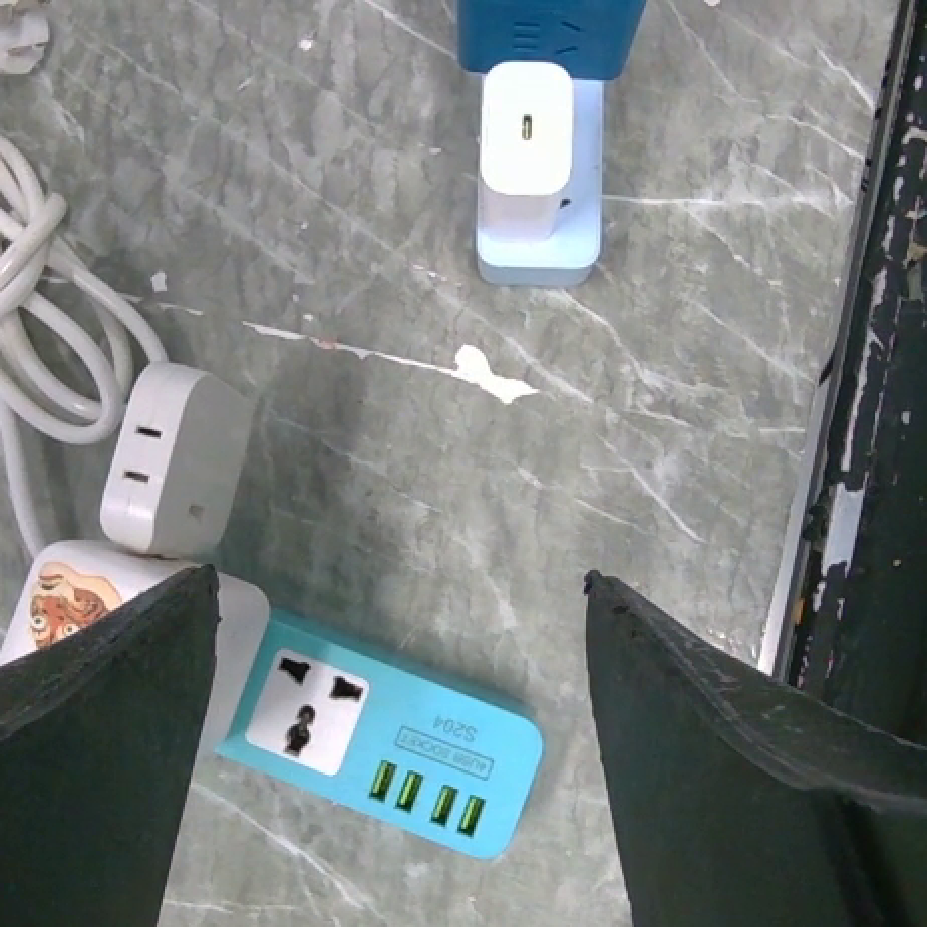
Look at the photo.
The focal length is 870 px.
Depth check: which is nearer the camera, the blue socket block located at (x=370, y=731) or the white charger block located at (x=85, y=580)?

the white charger block

The white plug located at (x=528, y=89) — real length? No need to be exact. Spell it out.

two inches

I'm about to grab the white plug located at (x=528, y=89). How wide is it? No need to be exact. Spell it out.

one inch

Distance between the white plug located at (x=528, y=89) and the blue socket block located at (x=370, y=731) please
No need to be exact. Spell it out.

eight inches

